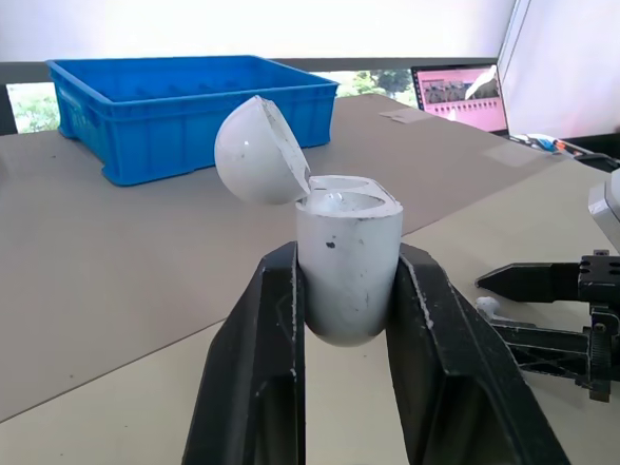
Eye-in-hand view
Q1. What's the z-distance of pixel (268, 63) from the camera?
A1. Approximately 63 cm

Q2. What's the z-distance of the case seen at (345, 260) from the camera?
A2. Approximately 7 cm

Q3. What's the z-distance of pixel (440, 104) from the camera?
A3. Approximately 107 cm

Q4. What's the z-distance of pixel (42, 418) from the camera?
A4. Approximately 19 cm

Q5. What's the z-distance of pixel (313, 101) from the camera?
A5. Approximately 54 cm

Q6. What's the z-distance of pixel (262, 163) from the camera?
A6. Approximately 7 cm

